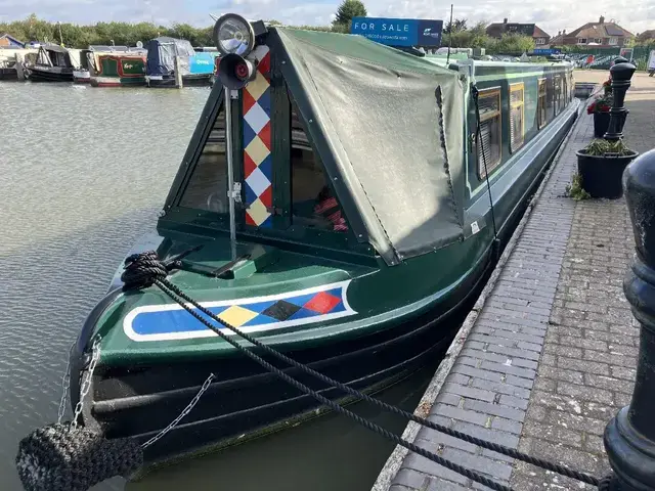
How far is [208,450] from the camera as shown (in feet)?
11.9

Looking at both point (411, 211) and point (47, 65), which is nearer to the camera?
point (411, 211)

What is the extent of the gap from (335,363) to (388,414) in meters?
1.10

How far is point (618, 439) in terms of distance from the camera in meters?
1.72

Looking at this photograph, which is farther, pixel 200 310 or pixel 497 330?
pixel 497 330

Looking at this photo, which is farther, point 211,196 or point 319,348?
point 211,196

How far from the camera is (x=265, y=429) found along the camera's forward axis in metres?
3.72

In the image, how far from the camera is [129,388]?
3.19 m

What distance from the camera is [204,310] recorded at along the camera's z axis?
3273 mm

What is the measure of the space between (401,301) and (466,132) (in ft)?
6.24

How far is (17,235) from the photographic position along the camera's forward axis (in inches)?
324

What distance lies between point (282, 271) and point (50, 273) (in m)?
4.33

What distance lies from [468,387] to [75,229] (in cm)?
694

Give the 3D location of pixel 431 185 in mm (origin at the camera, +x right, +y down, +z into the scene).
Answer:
(829, -478, 4551)

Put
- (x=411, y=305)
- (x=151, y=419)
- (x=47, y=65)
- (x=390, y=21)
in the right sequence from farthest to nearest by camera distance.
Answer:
(x=47, y=65)
(x=390, y=21)
(x=411, y=305)
(x=151, y=419)

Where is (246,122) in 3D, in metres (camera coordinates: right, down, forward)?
(-0.61, -0.93, 4.30)

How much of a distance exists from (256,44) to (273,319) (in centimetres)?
195

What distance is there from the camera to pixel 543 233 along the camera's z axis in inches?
248

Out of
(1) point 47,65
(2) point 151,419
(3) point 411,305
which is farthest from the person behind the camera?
(1) point 47,65

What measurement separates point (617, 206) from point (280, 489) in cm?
570

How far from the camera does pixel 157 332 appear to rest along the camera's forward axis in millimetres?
3285

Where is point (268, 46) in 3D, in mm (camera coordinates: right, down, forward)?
(-412, -1394, 3994)

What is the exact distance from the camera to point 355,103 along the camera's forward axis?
4.18 meters
